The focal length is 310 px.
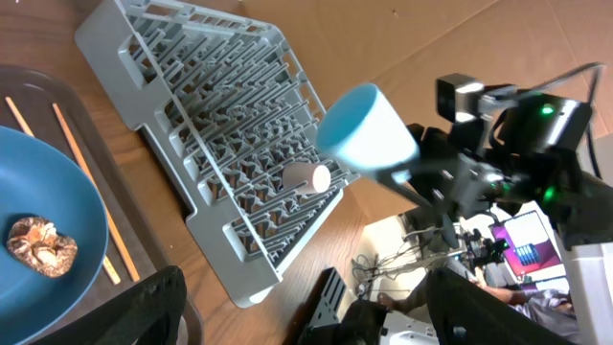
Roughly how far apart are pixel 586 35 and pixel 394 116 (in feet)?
2.327

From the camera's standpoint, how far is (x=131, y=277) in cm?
36.9

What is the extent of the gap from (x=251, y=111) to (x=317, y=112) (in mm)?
225

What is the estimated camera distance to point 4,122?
0.332m

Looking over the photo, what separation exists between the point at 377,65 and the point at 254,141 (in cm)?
42.6

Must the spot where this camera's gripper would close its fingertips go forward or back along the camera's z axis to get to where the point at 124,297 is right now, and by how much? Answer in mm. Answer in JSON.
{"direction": "back", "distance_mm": 24}

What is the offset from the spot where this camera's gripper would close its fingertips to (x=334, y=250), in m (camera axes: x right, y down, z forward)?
(0.067, 0.164, 0.698)

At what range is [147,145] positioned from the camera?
468mm

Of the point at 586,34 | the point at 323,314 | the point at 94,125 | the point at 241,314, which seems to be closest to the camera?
the point at 94,125

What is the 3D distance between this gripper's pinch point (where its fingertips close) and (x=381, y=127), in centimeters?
19.5

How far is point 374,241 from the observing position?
114.59 inches

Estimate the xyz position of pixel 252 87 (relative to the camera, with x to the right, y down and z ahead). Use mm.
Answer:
(-112, -168, 615)

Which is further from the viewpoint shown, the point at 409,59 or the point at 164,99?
the point at 409,59

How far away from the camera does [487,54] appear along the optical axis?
2.468 ft

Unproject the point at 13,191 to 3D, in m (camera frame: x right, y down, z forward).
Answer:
(-0.297, 0.018, 0.310)

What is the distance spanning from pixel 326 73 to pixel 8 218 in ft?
2.572

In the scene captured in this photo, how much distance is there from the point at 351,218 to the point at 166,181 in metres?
0.604

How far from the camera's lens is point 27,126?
34.4 centimetres

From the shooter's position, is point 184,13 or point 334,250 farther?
point 334,250

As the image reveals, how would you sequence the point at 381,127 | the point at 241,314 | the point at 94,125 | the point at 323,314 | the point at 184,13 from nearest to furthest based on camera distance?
1. the point at 381,127
2. the point at 94,125
3. the point at 241,314
4. the point at 184,13
5. the point at 323,314

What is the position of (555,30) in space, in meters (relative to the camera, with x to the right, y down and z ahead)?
(0.552, -0.320, 0.690)

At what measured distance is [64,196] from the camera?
0.328 meters

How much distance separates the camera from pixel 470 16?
74.0 centimetres

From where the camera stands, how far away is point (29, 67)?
0.375 m

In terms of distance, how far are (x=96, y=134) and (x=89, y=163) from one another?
0.144 ft

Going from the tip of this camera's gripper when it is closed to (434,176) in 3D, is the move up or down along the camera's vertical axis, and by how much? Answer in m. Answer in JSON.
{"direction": "up", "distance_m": 0.030}
